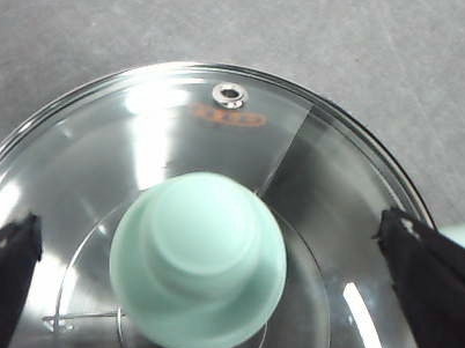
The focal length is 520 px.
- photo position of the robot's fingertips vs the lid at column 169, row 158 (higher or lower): Lower
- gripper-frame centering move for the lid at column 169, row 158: Left: 1.8 cm / down: 2.1 cm
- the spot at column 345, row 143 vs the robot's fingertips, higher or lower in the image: Higher
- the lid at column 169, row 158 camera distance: 20.4 cm
